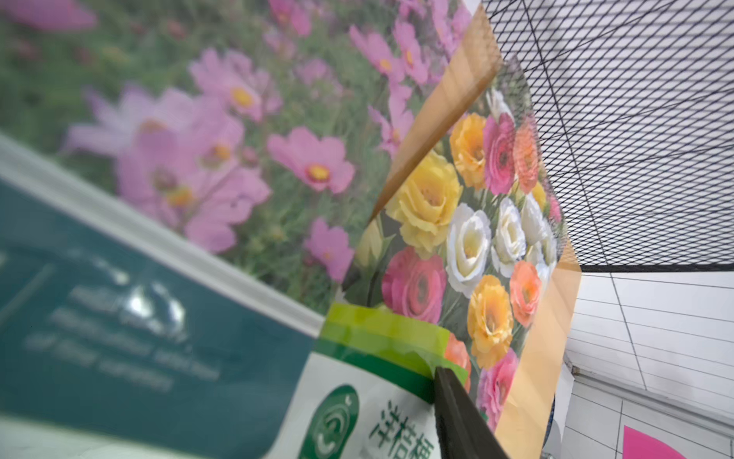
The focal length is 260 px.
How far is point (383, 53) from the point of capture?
0.224ft

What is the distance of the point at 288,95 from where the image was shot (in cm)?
5.5

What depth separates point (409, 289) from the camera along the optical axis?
8.2cm

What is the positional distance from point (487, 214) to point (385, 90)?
0.215ft

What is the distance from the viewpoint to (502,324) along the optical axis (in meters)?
0.12

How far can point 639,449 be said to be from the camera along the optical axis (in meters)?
0.44

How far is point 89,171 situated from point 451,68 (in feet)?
0.32

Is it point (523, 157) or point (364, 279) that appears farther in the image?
point (523, 157)

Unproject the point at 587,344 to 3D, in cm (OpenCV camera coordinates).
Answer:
(47.0, 23.0, 54.3)

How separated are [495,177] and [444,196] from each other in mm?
35

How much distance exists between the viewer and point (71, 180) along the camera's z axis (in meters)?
0.04

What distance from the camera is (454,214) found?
94mm

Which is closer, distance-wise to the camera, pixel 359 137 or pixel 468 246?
pixel 359 137

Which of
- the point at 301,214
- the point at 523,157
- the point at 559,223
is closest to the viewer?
the point at 301,214

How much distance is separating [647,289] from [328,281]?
0.51m

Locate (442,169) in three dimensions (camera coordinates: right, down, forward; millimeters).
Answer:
(26, -19, 89)

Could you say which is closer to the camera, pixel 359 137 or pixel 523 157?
pixel 359 137

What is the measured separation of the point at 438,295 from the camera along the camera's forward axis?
0.09 m

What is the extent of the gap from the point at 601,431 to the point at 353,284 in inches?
33.77

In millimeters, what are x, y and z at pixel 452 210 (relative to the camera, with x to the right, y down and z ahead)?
(31, -6, 94)

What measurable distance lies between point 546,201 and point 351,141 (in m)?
0.13

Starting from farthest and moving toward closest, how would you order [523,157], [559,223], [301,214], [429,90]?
[559,223] > [523,157] > [429,90] > [301,214]

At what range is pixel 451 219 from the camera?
0.306 feet
